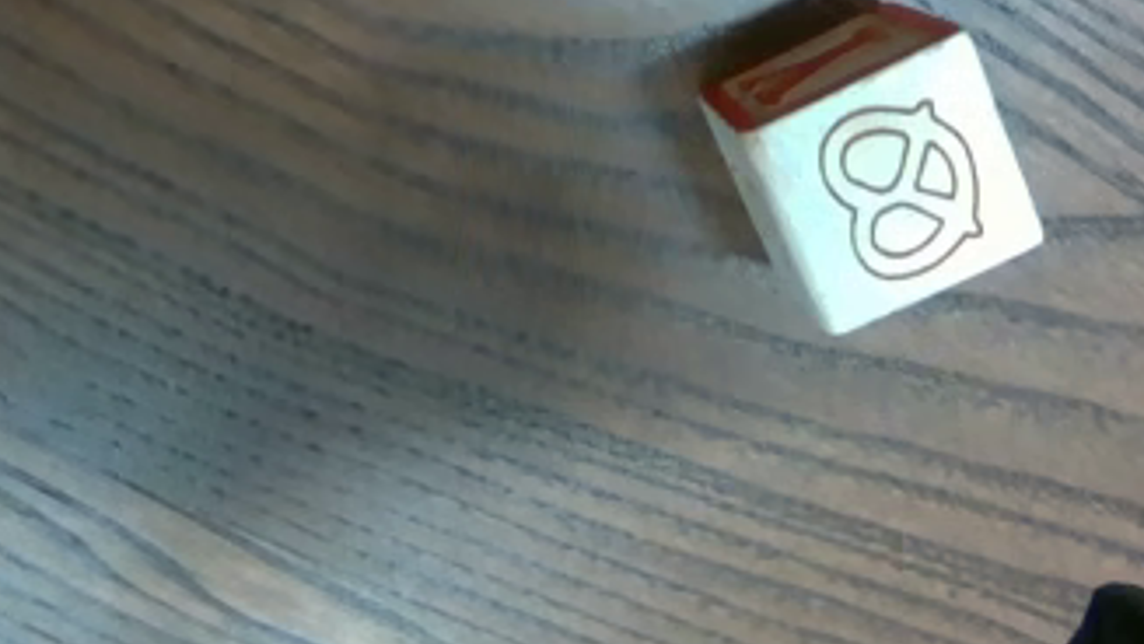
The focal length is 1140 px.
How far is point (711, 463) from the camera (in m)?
0.187
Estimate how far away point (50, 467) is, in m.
0.188
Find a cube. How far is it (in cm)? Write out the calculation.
Location: (862, 134)
Opposite edges: (755, 217), (995, 110)
Span in the image = sqrt((995 - 755)**2 + (217 - 110)**2) = 263 px
True span ~ 3.1 cm
Depth = focal length * true span / span in the image = 1140 * 3.1 / 263 = 13.4 cm
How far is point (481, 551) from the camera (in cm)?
19.2
